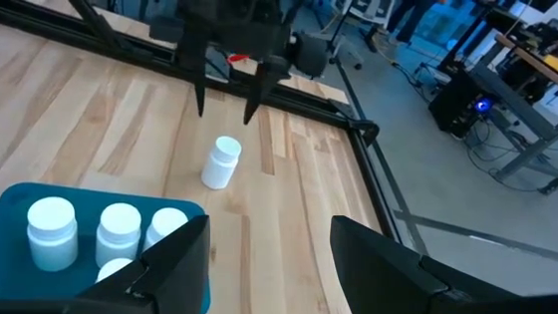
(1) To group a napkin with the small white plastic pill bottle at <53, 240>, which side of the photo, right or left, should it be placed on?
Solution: left
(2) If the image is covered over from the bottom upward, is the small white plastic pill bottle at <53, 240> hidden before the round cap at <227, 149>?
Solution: yes
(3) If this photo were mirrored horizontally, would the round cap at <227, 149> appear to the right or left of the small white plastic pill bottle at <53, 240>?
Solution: left
